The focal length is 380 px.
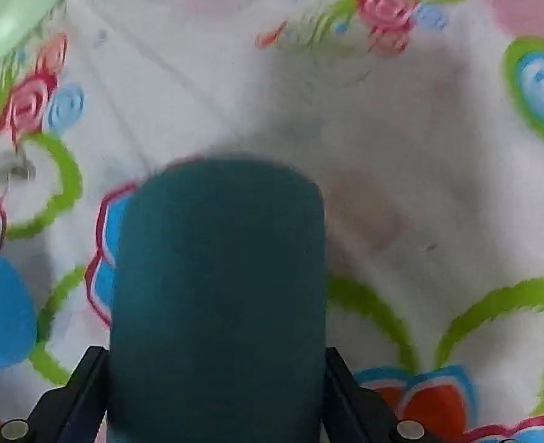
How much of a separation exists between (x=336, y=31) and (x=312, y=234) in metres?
0.107

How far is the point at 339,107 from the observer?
14.6 cm

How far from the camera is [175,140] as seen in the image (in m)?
0.157

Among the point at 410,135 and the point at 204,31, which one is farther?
the point at 204,31

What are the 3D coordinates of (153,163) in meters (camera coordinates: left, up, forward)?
(0.050, 0.026, 0.156)

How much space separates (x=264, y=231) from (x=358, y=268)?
0.190 ft

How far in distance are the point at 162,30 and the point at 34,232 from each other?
12.3 cm

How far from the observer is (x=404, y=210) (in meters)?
0.133

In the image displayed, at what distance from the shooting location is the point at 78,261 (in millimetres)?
154

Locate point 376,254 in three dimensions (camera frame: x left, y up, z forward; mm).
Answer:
(-37, -11, 131)

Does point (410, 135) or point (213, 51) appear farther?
point (213, 51)

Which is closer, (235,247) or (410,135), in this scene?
(235,247)

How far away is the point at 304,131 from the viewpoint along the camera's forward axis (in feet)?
0.480

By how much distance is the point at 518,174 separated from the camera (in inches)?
4.99

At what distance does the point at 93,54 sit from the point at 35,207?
0.300ft

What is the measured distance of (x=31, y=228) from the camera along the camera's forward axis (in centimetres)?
16.3

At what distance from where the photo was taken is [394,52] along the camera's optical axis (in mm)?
147

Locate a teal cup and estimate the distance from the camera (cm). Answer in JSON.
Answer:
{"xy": [217, 347], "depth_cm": 7.7}
